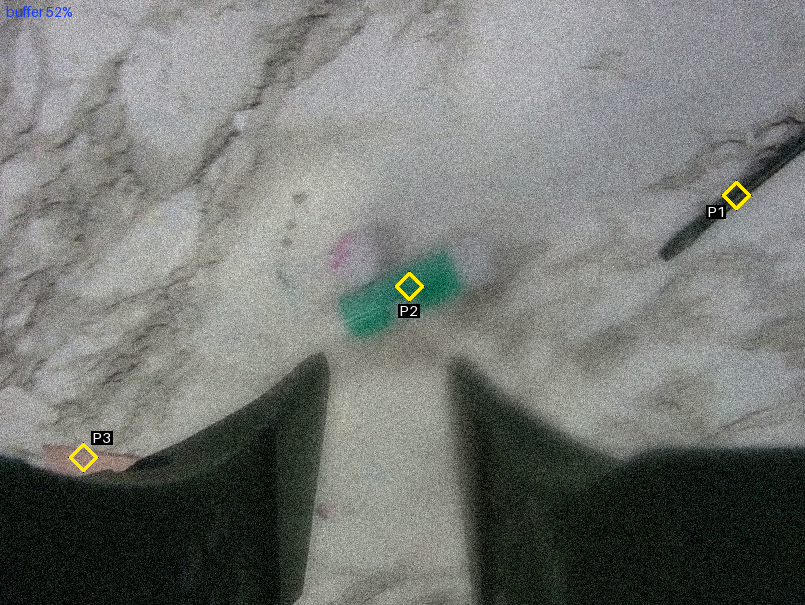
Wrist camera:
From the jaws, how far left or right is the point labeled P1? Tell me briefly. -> My estimate is 5 inches to the right.
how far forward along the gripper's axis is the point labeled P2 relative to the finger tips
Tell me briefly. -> Something like 2 inches.
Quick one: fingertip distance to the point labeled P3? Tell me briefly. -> The point labeled P3 is 8 inches away.
